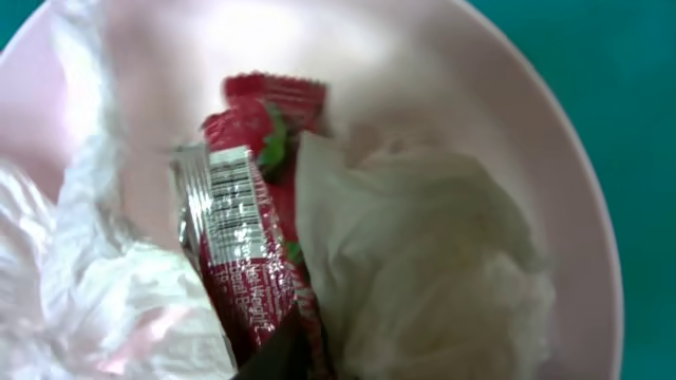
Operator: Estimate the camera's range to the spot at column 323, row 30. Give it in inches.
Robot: 3.5
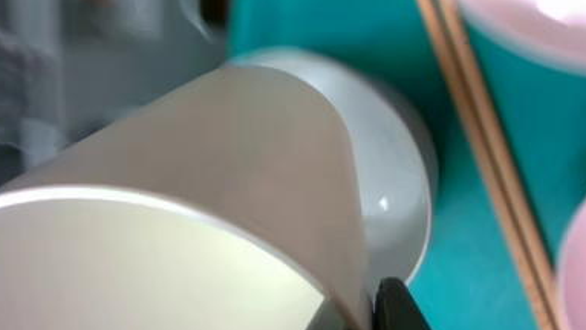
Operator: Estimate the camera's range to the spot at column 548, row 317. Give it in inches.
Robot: 8.3
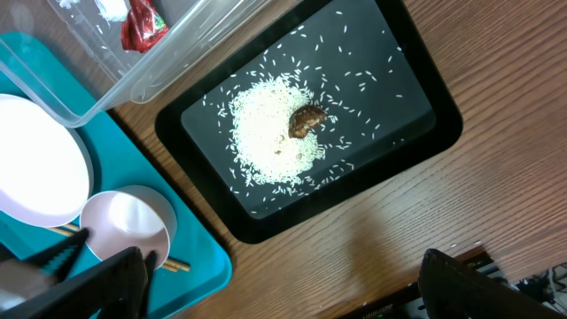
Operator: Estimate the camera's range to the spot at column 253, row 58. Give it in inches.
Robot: 12.1
